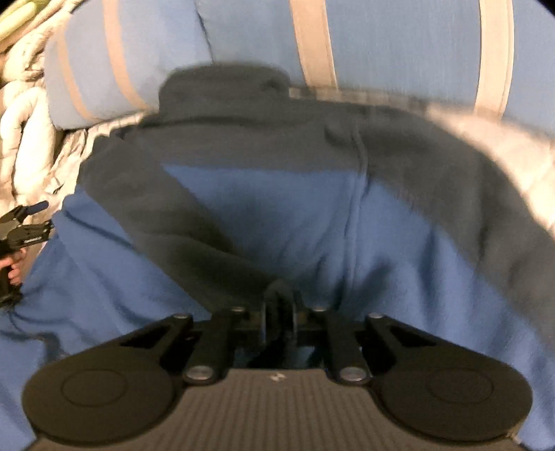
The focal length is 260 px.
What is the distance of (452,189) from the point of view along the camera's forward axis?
0.599 ft

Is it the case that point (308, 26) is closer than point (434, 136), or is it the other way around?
point (434, 136)

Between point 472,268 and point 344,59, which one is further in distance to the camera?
point 344,59

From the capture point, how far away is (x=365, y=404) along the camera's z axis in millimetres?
46

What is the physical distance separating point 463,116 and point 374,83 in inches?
4.81

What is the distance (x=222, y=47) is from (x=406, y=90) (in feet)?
0.825

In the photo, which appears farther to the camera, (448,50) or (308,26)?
(308,26)

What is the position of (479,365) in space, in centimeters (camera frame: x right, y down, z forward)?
(5.8, 3.9, 4.9)

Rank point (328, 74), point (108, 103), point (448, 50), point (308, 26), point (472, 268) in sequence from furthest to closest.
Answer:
point (108, 103)
point (328, 74)
point (308, 26)
point (448, 50)
point (472, 268)

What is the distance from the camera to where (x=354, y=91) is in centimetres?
28.5

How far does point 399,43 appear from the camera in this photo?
0.212m

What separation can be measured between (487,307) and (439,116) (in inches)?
9.00

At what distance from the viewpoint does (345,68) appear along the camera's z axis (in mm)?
264

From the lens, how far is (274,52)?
0.281 metres

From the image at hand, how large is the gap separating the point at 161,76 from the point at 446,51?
413 millimetres

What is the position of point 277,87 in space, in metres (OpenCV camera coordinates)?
(0.000, -0.180, 0.307)

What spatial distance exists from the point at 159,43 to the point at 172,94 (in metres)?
0.111

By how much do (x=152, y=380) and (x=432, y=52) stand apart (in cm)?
34.1

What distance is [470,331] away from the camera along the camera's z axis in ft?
0.463

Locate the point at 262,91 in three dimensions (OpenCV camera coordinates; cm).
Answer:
(-1.8, -16.8, 29.7)

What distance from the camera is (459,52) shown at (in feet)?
0.599

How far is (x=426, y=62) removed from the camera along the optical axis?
213 mm

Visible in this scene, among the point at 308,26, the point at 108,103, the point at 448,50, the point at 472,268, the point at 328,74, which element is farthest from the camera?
the point at 108,103
